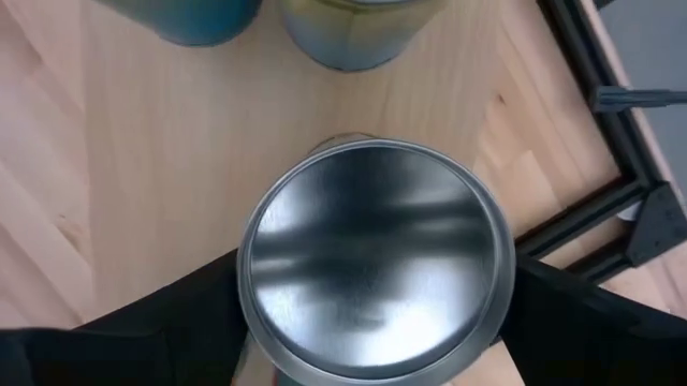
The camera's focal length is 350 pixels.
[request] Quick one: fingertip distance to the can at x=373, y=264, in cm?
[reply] about 2.6 centimeters
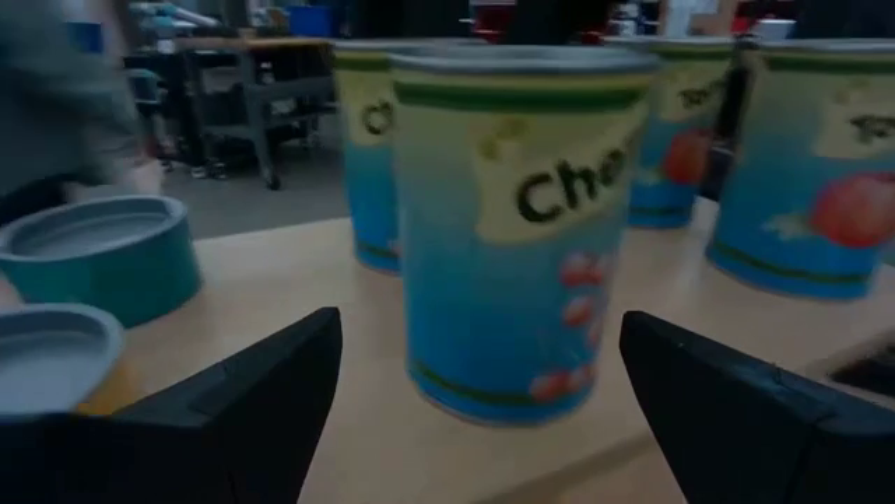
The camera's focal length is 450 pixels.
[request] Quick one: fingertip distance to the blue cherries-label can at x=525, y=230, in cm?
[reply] about 2.7 centimeters
